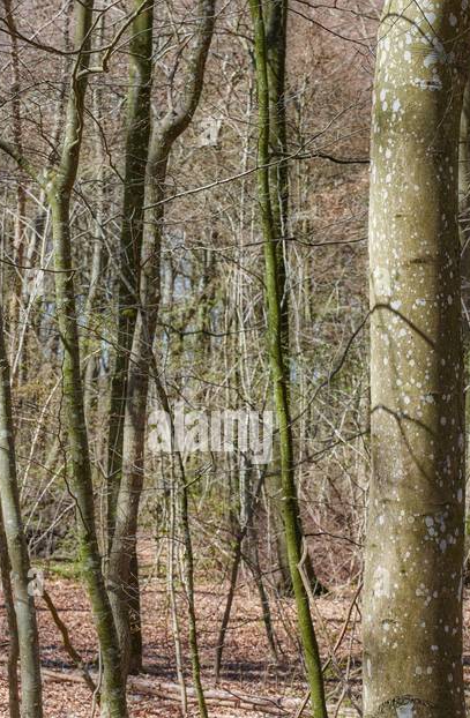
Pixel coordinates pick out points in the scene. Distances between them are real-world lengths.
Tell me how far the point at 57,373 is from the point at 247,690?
405 centimetres

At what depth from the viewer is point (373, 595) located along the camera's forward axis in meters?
4.34

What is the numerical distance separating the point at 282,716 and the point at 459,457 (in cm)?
551

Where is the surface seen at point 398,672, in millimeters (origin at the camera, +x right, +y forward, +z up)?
(599, 4255, -1142)

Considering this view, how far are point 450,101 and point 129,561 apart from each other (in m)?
5.80

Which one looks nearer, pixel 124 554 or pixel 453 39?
pixel 453 39

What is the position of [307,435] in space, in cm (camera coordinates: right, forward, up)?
(80, 1306, -85)

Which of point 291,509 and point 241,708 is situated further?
point 241,708

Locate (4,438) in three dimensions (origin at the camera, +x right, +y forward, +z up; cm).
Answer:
(-105, 535, -36)

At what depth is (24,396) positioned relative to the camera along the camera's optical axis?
513 inches

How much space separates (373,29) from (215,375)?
4047 mm

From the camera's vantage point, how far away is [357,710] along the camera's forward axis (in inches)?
366

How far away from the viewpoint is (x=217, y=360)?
1521cm

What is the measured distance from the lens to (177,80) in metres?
12.4

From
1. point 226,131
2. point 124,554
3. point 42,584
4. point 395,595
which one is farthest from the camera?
point 226,131

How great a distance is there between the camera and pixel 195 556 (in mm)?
15620

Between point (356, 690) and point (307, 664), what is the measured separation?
3571mm

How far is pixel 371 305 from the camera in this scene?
4552 millimetres

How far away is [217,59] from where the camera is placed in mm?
15204

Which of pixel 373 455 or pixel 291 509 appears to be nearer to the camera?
pixel 373 455

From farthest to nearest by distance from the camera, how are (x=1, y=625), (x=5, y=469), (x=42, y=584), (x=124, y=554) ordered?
(x=1, y=625)
(x=124, y=554)
(x=42, y=584)
(x=5, y=469)

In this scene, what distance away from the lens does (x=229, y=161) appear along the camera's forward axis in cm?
1661

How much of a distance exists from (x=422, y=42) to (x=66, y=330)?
1.80 metres
